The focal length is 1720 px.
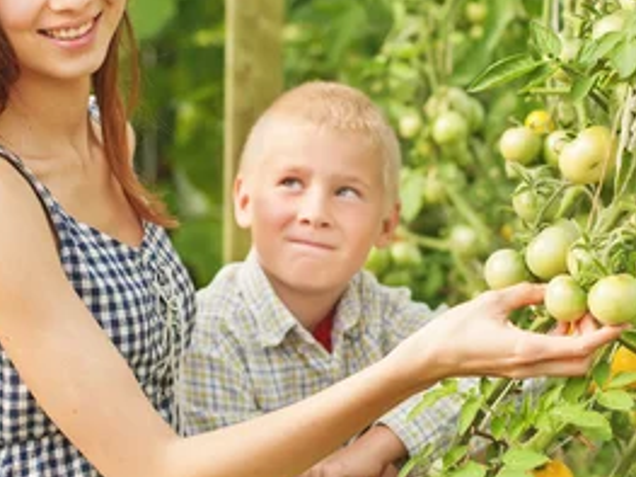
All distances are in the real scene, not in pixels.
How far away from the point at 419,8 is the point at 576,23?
114 cm

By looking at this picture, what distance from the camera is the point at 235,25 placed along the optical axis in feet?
8.90

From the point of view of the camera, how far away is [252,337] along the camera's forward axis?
7.45 feet

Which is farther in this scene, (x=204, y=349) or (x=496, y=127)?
(x=496, y=127)

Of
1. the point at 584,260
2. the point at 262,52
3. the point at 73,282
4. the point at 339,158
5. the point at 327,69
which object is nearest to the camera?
the point at 584,260

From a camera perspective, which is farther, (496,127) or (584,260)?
(496,127)

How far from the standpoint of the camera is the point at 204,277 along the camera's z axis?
3.86 meters

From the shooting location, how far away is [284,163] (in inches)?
88.5

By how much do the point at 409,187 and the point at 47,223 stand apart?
0.98 meters

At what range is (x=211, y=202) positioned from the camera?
4.39m

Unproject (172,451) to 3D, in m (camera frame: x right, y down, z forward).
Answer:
(-0.15, 0.22, 1.75)

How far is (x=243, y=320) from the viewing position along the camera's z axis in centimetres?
228

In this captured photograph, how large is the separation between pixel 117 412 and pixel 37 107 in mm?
401

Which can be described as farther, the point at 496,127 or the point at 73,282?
the point at 496,127

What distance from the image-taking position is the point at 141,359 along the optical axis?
6.38 ft

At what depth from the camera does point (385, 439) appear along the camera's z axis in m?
2.19

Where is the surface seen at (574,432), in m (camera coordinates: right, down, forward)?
(0.29, 0.22, 1.95)

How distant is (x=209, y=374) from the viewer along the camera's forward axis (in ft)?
7.35

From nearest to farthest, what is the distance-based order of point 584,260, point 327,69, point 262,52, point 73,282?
point 584,260
point 73,282
point 262,52
point 327,69

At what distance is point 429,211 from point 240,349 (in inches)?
32.5

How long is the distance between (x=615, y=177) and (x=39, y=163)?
2.22 feet

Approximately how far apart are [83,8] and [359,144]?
1.69ft

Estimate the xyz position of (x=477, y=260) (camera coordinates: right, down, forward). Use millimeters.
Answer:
(254, 35, 2748)
